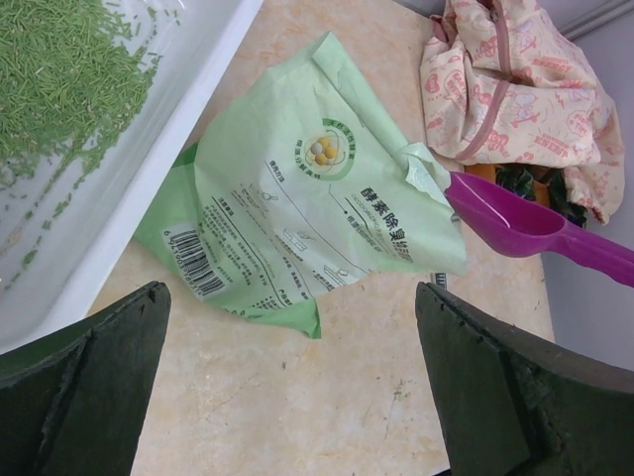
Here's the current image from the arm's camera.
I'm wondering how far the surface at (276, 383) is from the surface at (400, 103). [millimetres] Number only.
448
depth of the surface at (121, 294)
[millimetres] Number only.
368
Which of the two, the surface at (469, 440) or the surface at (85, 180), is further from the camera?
surface at (85, 180)
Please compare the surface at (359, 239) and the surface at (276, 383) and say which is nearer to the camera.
surface at (359, 239)
